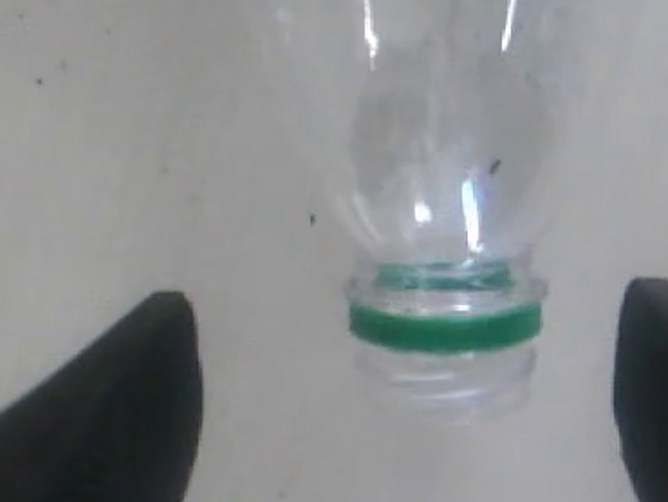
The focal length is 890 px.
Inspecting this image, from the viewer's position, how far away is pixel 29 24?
6.93 inches

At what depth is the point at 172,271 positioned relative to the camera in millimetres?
175

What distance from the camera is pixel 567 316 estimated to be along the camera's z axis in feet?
0.495

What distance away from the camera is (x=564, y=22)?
142mm

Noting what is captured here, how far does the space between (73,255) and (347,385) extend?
0.061 m

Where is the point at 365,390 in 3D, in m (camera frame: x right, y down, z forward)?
(0.006, 0.026, 0.167)

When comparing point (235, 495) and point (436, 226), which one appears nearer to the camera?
point (436, 226)

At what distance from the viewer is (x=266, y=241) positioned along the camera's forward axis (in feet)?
0.548

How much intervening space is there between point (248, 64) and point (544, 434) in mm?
85

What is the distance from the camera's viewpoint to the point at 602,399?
15.2 centimetres

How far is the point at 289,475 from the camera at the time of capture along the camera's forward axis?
0.176 m

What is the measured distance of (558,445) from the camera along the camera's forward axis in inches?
6.15

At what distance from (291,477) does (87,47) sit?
9.1cm

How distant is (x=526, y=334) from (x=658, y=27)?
0.055 meters

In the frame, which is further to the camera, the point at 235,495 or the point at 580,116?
the point at 235,495

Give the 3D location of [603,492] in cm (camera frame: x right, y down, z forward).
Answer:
(4.7, 4.2, 15.5)

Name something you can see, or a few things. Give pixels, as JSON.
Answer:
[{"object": "clear bottle", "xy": [441, 67]}]

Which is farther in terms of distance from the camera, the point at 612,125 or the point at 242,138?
the point at 242,138
